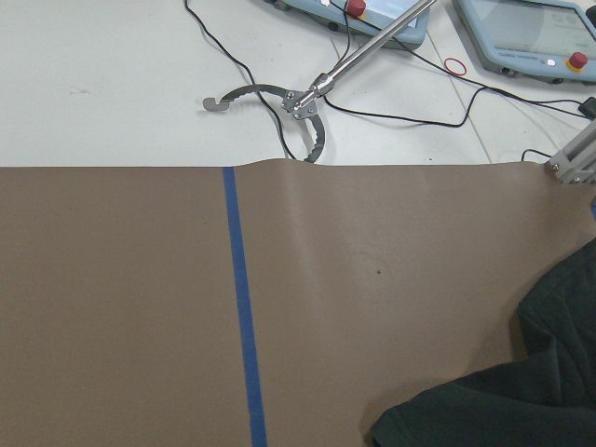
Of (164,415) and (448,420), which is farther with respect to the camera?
(448,420)

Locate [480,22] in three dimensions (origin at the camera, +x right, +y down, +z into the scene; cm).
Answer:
(32.8, -36.8, 78.1)

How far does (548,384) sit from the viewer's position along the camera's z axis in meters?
0.341

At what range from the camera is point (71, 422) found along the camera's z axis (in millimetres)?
272

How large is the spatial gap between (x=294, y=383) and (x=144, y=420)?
0.340 feet

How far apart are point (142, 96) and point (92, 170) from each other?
0.740ft

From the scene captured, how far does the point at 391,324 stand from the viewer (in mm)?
356

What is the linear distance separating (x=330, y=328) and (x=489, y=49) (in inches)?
25.06

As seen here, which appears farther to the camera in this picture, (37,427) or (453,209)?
(453,209)

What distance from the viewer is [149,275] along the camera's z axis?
0.331m

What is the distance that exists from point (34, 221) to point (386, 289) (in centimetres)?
28.7

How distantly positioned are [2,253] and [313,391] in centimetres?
24.8

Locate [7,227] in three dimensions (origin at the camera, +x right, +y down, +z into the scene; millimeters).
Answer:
(-220, 1, 326)

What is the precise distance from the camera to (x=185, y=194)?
0.374 m

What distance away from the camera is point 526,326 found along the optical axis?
0.373 metres

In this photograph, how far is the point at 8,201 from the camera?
0.336 metres

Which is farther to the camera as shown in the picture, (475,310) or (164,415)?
(475,310)

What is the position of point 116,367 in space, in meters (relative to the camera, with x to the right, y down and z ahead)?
(-0.123, 0.096, 0.294)

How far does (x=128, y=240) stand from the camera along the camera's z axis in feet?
1.122

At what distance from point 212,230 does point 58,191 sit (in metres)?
0.127

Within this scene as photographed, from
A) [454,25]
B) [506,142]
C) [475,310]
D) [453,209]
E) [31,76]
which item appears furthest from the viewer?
[454,25]

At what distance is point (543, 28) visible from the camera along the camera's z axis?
0.825 meters

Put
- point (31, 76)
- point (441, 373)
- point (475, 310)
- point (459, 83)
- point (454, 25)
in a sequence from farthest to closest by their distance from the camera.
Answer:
point (454, 25)
point (459, 83)
point (31, 76)
point (475, 310)
point (441, 373)
